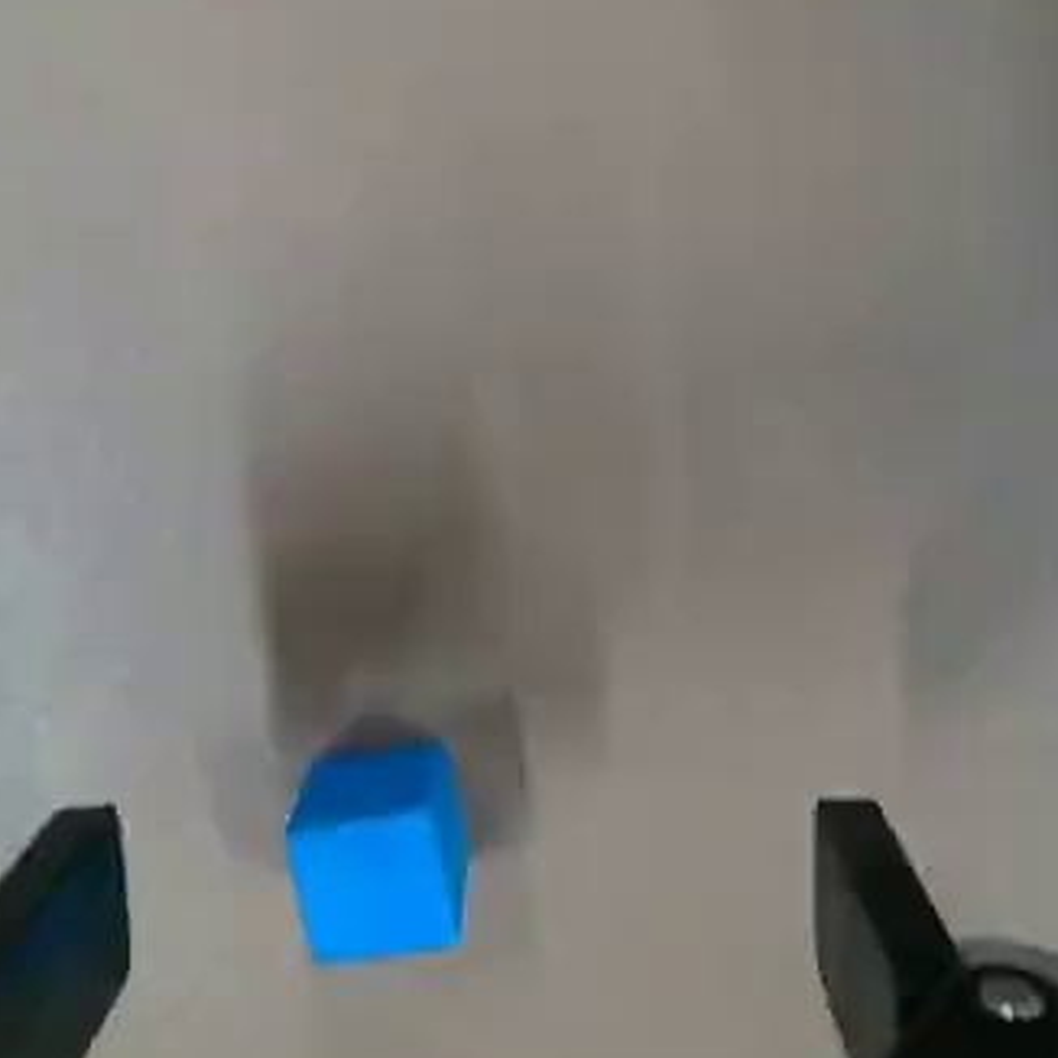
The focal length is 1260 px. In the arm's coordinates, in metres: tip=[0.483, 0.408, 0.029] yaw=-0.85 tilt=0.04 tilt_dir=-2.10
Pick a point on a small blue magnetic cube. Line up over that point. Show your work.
Small blue magnetic cube: at (374, 835)
Where the gripper would land: (488, 735)
Error right in the image ~ -0.013 m
Error up in the image ~ -0.003 m
Image right, in the arm's axes = (cos(yaw), sin(yaw)) = (cos(-0.85), sin(-0.85)) = (0.660, -0.751)
Image up, in the arm's axes = (-sin(yaw), cos(yaw)) = (0.751, 0.660)
Move = error right * image right + error up * image up = -0.013 * (0.660, -0.751) + (-0.003) * (0.751, 0.660) = (-0.011, 0.008) m
Target = tip + move = (0.483, 0.408) + (-0.011, 0.008) = (0.472, 0.416) m
Distance to move = sqrt((-0.011)**2 + 0.008**2) = 0.014 m
Lined up before moving (within 0.02 m)? 0.014 < 0.02, so yes
